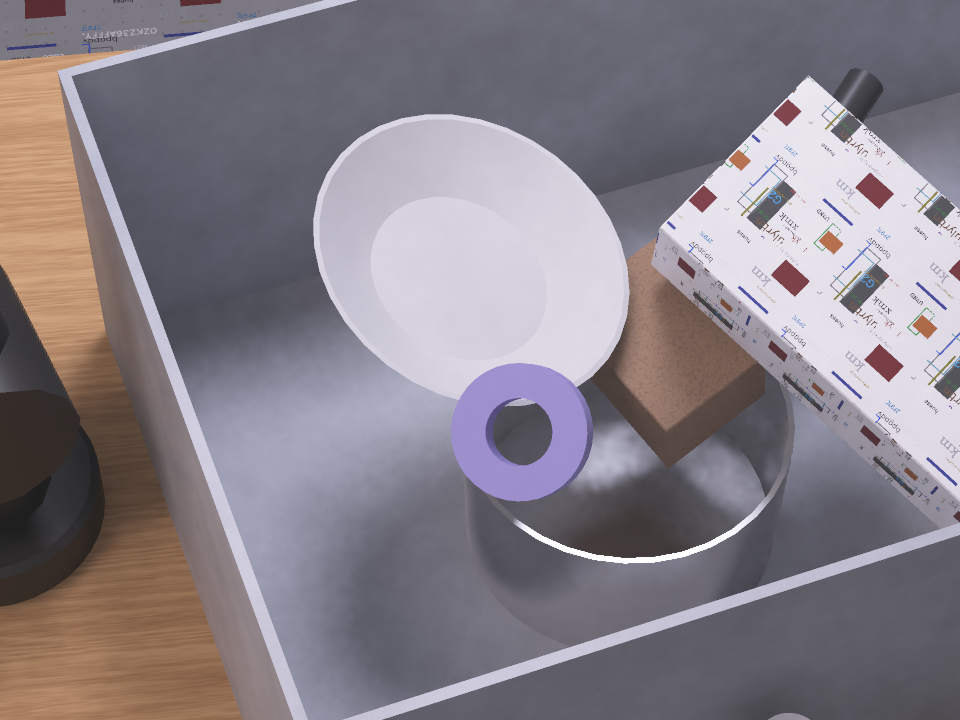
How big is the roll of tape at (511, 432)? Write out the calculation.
Real size: about 6.7 cm
Edges: (451, 432), (592, 432)
Apparent size = 592 - 451 = 141 px
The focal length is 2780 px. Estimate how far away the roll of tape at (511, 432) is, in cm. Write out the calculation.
Distance = focal length * real size / apparent size = 2780 * 6.7 / 141 = 132.1 cm
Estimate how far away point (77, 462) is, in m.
1.475
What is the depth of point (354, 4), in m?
1.419
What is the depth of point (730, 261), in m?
1.324
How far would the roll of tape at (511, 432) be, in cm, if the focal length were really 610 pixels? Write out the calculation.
Distance = focal length * real size / apparent size = 610 * 6.7 / 141 = 29.0 cm
